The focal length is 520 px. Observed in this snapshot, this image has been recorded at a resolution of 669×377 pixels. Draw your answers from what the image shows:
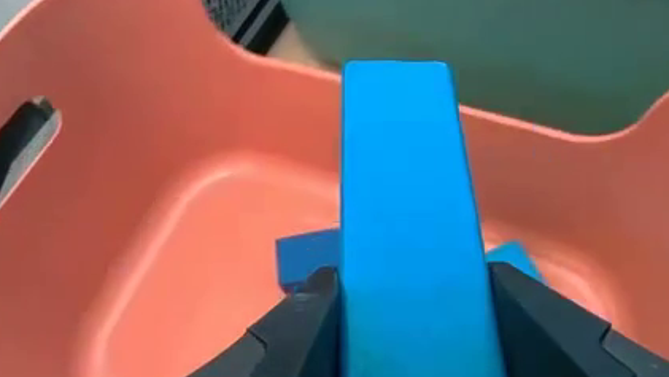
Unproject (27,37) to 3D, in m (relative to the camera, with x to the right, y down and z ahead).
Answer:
(-0.114, -0.056, 0.198)

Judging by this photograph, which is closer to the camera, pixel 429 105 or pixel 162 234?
pixel 429 105

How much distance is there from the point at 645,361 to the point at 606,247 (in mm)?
174

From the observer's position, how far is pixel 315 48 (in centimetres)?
32.0

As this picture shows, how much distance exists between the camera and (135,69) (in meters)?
0.23

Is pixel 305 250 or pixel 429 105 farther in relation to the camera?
pixel 305 250

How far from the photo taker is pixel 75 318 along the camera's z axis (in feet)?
0.80

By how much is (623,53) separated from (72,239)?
24.3 centimetres

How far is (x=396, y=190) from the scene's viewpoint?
107mm

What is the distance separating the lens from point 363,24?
0.878 feet

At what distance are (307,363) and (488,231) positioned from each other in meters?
0.20

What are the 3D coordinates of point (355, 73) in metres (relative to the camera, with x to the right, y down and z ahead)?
(0.005, -0.028, 0.129)

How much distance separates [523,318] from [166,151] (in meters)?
0.22

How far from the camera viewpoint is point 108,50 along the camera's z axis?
21.7 cm

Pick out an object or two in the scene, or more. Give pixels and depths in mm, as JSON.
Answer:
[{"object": "long blue bar", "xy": [404, 236], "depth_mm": 100}]

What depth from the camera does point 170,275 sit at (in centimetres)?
26.5

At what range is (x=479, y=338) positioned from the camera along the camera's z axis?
8.7cm

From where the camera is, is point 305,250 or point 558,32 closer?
point 558,32
